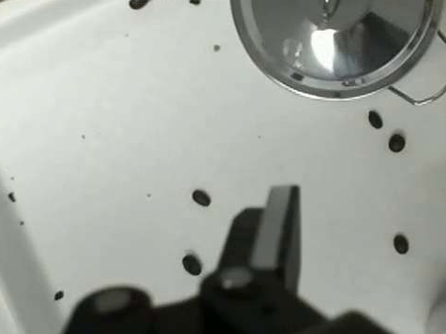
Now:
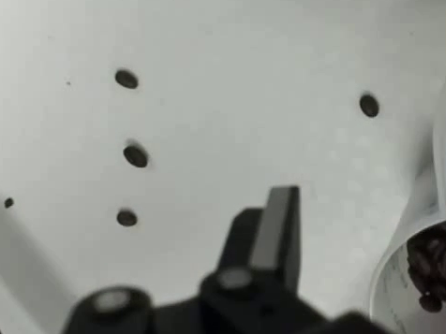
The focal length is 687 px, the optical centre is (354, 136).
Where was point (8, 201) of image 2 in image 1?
[59, 294]
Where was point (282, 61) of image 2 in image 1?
[336, 199]
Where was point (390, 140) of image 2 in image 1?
[414, 275]
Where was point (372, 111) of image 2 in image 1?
[403, 249]
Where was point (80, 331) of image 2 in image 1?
on the gripper
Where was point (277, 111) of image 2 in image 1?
[324, 239]
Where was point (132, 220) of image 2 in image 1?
hidden
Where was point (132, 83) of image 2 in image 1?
[205, 202]
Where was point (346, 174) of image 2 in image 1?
[371, 299]
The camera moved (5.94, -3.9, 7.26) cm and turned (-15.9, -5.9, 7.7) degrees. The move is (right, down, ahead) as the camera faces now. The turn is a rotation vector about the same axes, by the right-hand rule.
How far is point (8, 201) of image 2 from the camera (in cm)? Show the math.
Same point in image 1: (59, 294)
Lens distortion: small
With the camera's turn undone = (59, 294) rotated by (15.9, 5.9, -7.7) degrees = (157, 130)
Parallax in x = 157 - 8 = 149 px
Pixels from centre = 157 - 354 = -197 px
Depth = (focal length * move right - pixels from centre * move ahead) / parallax = (687 * 5.94 - (-197) * 7.26) / 149 = (4080.78 - (-1430.22)) / 149 = 5511 / 149 = 37.0 cm
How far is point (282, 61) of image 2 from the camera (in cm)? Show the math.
Same point in image 1: (336, 199)
Lens distortion: small
With the camera's turn undone = (336, 199) rotated by (15.9, 5.9, -7.7) degrees = (403, 4)
Parallax in x = 403 - 282 = 121 px
Pixels from centre = 403 - 354 = 49 px
Depth = (focal length * move right - pixels from centre * move ahead) / parallax = (687 * 5.94 - 49 * 7.26) / 121 = (4080.78 - 355.74) / 121 = 3725.04 / 121 = 30.8 cm
